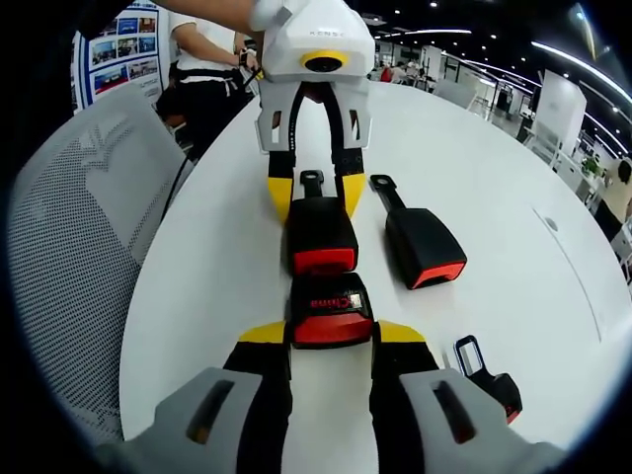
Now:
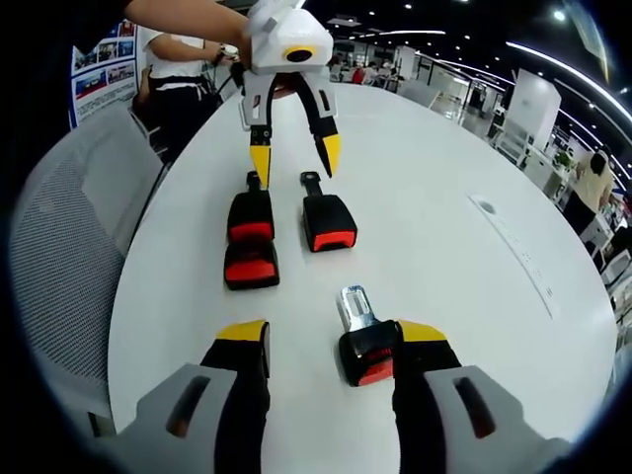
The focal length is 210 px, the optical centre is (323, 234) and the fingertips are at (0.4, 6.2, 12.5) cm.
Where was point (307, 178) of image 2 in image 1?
[379, 183]
